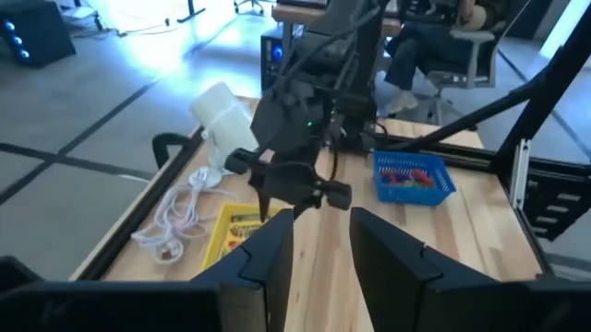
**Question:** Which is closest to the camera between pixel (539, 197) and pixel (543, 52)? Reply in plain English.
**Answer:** Pixel (539, 197) is the nearer one.

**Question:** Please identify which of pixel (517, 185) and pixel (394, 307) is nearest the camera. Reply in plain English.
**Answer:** Pixel (394, 307) is closer.

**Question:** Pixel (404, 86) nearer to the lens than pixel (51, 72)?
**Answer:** Yes.

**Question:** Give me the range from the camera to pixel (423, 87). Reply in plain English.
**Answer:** Somewhere near 2.54 m.

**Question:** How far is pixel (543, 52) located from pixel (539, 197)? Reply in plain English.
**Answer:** ~4.70 m

